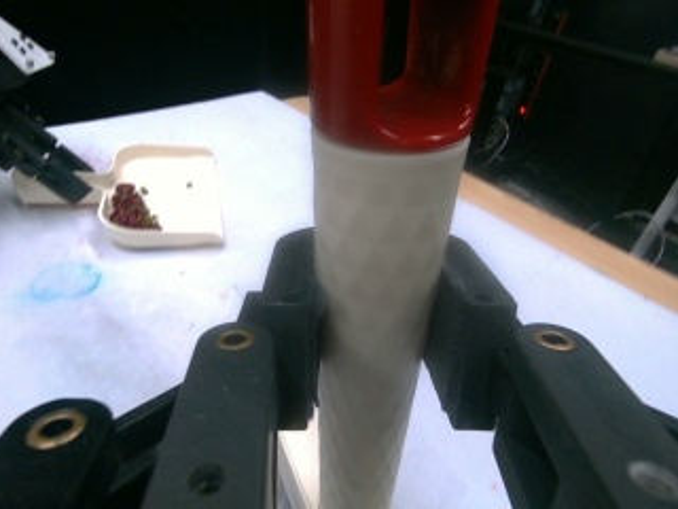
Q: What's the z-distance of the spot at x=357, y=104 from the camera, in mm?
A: 64 millimeters
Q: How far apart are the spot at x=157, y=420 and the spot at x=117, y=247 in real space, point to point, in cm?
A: 36.0 centimeters
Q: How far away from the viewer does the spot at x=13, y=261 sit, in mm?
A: 359 millimeters
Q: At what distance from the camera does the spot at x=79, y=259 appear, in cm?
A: 36.9 centimeters
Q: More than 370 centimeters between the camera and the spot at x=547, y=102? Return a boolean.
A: false
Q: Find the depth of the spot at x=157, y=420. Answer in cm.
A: 6.8 centimeters
